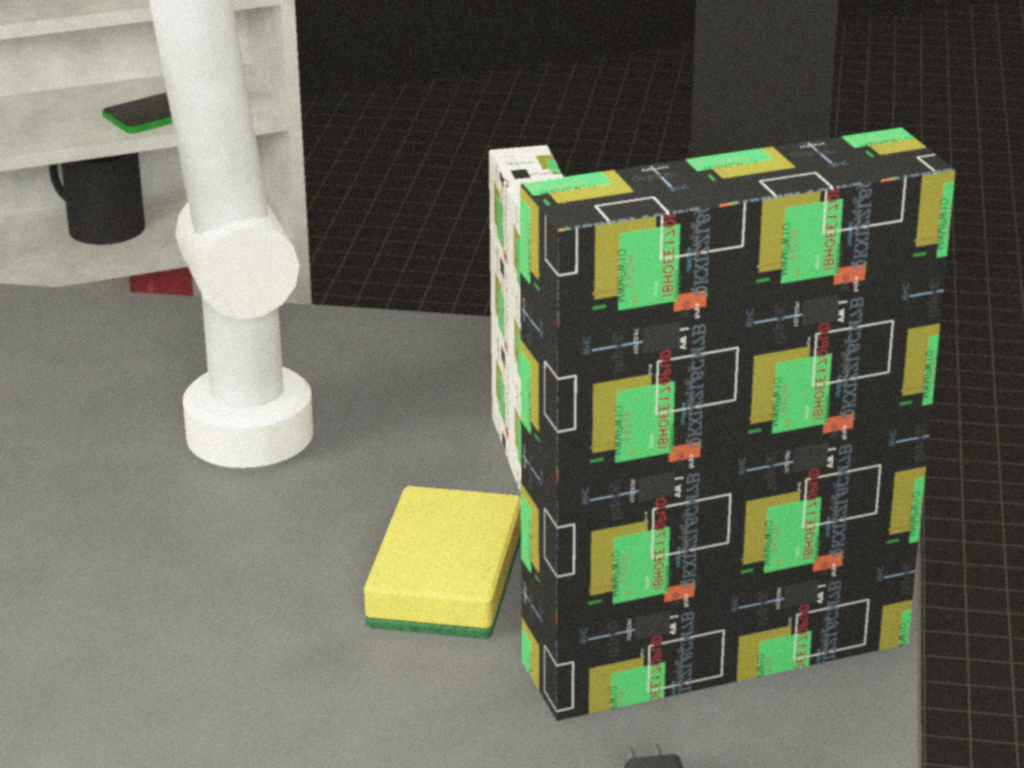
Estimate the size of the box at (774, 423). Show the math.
True size ≈ 20.3 cm
Edges: (521, 425), (929, 423)
Size in the image = √((929 - 521)² + (425 - 423)²) = 408 px
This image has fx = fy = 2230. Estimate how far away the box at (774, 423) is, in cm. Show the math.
Depth = focal length · true size / size in the image = 2230 · 20.3 / 408 = 111.0 cm
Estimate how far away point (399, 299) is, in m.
3.051
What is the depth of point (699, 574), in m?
1.097
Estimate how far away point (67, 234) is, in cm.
252.9
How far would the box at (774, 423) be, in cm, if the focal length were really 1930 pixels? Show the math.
Depth = focal length · true size / size in the image = 1930 · 20.3 / 408 = 96.0 cm
